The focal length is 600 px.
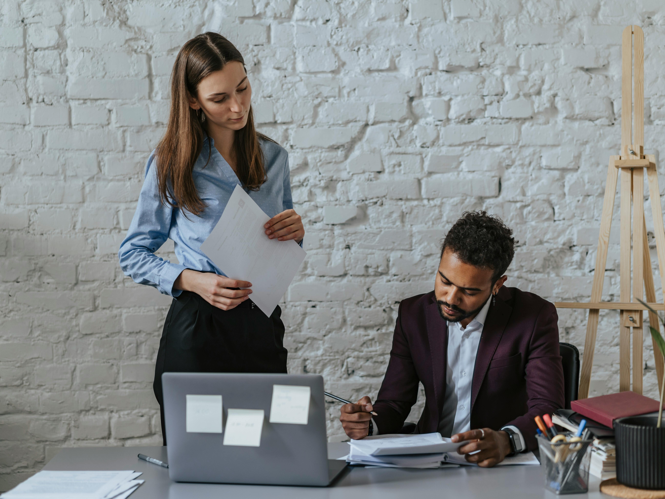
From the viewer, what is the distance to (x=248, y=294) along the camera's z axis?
5.23 feet

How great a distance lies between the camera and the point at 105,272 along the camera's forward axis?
7.48 feet

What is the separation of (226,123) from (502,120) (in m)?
1.18

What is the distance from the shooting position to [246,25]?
2.27 metres

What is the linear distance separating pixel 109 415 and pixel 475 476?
1.60 meters

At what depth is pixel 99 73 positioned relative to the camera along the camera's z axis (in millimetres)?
2252

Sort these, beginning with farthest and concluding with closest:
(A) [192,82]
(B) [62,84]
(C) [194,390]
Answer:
(B) [62,84] > (A) [192,82] > (C) [194,390]

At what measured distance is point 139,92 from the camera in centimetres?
226

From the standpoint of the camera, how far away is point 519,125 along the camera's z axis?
2.32m

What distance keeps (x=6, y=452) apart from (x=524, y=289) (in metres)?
2.08

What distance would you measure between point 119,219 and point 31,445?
93cm

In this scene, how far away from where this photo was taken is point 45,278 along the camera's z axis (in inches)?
89.3

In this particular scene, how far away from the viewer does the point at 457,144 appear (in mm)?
2322

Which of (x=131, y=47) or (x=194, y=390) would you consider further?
(x=131, y=47)

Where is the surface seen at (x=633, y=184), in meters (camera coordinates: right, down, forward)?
(1.01, -0.22, 1.99)

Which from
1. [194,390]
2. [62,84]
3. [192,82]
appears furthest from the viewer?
[62,84]

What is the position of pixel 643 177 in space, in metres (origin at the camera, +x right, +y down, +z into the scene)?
(1.04, -0.24, 1.99)

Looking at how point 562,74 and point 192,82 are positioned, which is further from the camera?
point 562,74

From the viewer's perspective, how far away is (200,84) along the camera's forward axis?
5.25ft

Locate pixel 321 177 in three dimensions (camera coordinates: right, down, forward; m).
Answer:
(-0.04, -0.28, 2.32)

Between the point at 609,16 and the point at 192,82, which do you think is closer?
the point at 192,82

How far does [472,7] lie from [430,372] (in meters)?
1.42

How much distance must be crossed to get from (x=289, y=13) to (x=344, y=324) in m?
1.21
